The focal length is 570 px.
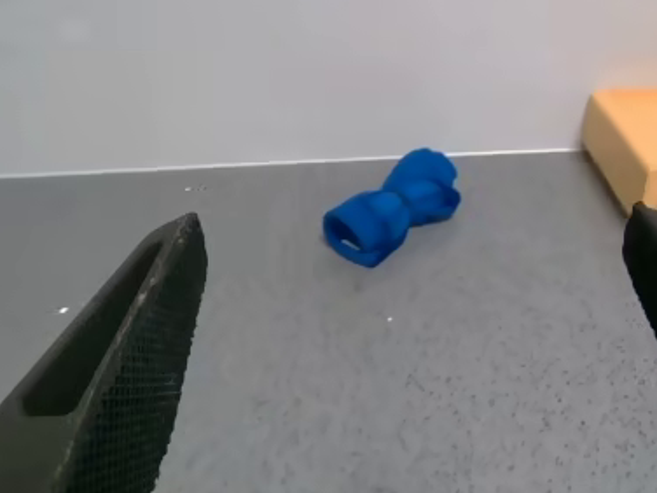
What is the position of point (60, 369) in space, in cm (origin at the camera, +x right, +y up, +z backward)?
(-3.7, -1.7, -8.0)

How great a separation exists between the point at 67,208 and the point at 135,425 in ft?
2.375

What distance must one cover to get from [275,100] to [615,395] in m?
0.533

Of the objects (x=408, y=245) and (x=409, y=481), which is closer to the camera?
(x=409, y=481)

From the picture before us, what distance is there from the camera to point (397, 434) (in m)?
0.406

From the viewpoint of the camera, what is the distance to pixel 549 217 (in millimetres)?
611

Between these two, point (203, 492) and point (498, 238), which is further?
point (498, 238)

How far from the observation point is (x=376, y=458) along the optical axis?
1.284 feet

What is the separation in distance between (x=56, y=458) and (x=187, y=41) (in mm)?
717

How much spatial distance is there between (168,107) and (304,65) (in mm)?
192

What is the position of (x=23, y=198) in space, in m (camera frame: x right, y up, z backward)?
(-0.404, 0.064, -0.780)

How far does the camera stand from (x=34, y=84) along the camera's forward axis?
0.764m

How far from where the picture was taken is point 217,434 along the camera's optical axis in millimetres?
425

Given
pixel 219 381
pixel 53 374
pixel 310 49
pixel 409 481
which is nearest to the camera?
pixel 53 374

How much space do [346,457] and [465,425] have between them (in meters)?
0.089

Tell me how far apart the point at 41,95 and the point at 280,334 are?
509 millimetres

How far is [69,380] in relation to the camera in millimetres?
80

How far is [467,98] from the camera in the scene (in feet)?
2.349

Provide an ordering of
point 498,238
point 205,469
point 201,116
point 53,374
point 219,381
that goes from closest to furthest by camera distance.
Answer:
point 53,374
point 205,469
point 219,381
point 498,238
point 201,116

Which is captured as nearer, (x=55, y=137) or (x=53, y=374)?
(x=53, y=374)

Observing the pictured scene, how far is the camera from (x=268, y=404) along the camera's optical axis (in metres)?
0.443

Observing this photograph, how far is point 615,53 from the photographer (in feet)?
2.187

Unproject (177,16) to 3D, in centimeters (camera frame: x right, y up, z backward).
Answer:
(-18.1, 27.8, -69.7)
